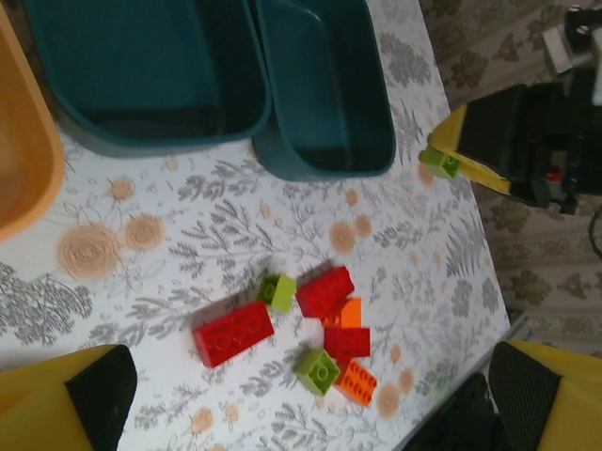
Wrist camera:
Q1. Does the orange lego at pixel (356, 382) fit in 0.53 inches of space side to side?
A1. no

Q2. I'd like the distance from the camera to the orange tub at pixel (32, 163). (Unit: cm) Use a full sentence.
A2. Measured from the camera, the orange tub at pixel (32, 163) is 23.9 centimeters away.

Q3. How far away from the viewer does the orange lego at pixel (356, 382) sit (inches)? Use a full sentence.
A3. Along the camera's viewing axis, the orange lego at pixel (356, 382) is 15.1 inches out.

